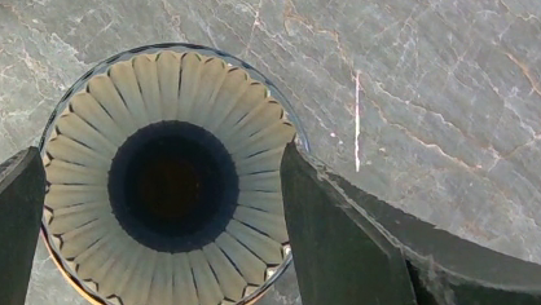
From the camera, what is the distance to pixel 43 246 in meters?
0.31

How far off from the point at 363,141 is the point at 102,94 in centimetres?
19.6

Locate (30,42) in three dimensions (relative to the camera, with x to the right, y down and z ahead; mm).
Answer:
(-150, -69, 327)

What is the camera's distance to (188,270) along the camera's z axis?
236 millimetres

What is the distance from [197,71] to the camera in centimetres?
25.0

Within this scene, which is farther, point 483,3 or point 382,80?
point 483,3

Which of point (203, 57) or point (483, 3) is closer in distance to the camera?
point (203, 57)

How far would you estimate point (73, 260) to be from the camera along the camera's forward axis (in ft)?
0.74

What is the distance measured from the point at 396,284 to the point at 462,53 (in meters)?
0.37

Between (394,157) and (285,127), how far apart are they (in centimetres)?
15.0

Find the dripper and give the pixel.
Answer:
[172,186]

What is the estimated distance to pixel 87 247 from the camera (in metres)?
0.23

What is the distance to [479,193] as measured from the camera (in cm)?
40.3

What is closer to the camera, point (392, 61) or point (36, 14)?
point (36, 14)

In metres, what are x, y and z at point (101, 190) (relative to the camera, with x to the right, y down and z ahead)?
(-0.073, 0.017, 0.235)

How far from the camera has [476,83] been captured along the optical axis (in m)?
0.42

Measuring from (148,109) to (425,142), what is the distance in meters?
0.22

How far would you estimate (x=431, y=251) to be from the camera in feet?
0.28
